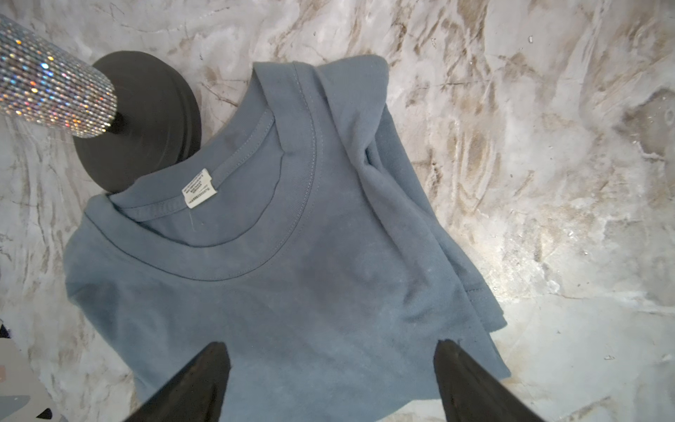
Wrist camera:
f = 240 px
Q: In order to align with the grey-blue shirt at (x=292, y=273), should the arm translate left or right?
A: Left.
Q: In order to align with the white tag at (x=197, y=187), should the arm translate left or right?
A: Left.
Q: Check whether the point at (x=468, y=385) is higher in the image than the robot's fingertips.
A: No.
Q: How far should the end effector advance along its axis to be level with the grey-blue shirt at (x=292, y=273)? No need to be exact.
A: 7 cm.
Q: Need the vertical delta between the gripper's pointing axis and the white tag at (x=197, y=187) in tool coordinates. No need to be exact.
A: 3 cm up.
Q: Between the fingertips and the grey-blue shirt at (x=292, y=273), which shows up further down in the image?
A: The fingertips.
